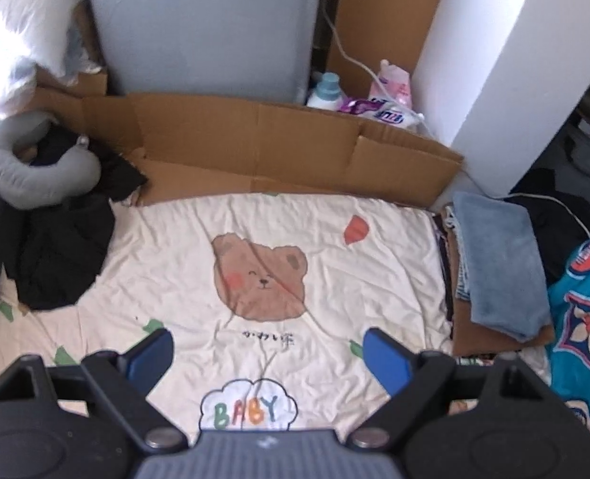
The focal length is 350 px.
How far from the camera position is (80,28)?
1.528 feet

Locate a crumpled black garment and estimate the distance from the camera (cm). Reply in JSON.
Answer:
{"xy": [62, 249], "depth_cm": 54.4}

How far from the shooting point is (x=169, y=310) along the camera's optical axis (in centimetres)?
60.8

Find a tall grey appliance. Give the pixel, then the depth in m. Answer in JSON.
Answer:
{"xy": [200, 7], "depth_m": 0.482}

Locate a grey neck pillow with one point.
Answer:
(29, 159)

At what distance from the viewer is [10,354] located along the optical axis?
1.569ft

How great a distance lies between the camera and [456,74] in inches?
23.08

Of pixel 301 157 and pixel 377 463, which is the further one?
pixel 301 157

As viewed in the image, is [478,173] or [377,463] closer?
[377,463]

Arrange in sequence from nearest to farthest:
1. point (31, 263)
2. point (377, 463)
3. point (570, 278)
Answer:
1. point (377, 463)
2. point (31, 263)
3. point (570, 278)

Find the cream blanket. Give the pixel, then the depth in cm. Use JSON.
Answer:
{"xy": [185, 268], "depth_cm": 65.3}

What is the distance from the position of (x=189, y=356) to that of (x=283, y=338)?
173 millimetres

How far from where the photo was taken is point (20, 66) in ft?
1.441

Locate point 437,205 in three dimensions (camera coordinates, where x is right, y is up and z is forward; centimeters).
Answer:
(34.3, 8.3, 79.4)

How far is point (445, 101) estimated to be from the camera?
63.9 centimetres

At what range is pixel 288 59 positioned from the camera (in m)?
0.586

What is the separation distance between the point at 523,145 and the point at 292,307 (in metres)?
0.589

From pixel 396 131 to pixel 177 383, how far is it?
2.028 feet

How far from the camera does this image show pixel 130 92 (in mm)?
623

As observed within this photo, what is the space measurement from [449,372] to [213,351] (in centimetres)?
55.9

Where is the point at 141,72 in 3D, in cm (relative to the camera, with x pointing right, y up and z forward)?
(-29.7, 33.3, 58.8)
